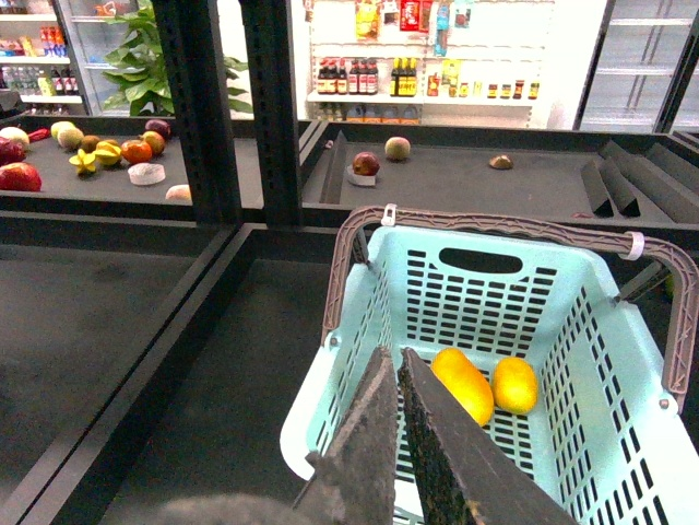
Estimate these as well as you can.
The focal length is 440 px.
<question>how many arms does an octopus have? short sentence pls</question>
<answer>An octopus has eight arms.</answer>
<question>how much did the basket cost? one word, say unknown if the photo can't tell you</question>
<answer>Unknown</answer>
<question>For this photo, is the point at 440,461 or the point at 484,275 closer to the camera?</question>
<answer>point at 440,461</answer>
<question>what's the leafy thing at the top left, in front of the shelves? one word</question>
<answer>Plant</answer>
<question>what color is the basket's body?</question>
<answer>The basket's body is a pale mint green.</answer>
